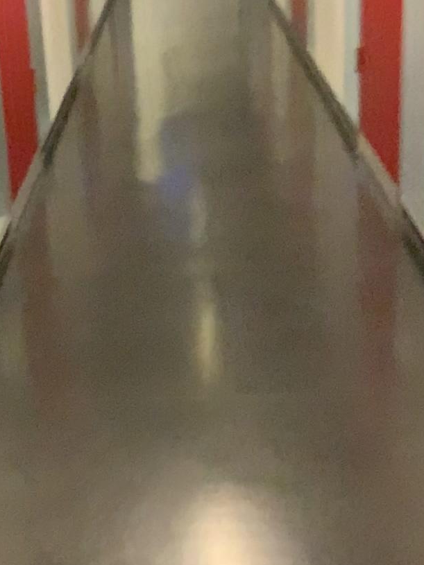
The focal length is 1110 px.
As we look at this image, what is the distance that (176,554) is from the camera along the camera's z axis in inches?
93.4

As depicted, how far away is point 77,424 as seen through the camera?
2.90 metres

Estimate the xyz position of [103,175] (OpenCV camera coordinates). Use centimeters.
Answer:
(-48, -48, 493)

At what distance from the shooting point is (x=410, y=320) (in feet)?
11.4

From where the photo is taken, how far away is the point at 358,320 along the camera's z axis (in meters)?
3.46

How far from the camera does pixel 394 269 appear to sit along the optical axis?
3.85 metres

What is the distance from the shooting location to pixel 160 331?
3.43 m

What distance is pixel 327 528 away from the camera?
2.46m

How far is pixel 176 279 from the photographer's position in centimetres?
382

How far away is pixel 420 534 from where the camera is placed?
2442 mm
